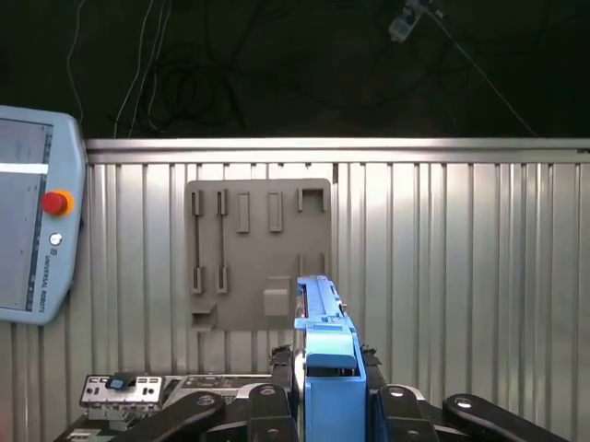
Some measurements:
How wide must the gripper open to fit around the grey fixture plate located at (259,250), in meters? Best guess: 0.206 meters.
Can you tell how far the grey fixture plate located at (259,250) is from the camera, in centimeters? The camera is 52.5 centimeters from the grey fixture plate located at (259,250).
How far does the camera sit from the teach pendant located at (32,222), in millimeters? It's roughly 498 millimeters from the lens.
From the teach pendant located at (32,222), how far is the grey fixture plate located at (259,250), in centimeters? Looks like 31.5 centimeters.
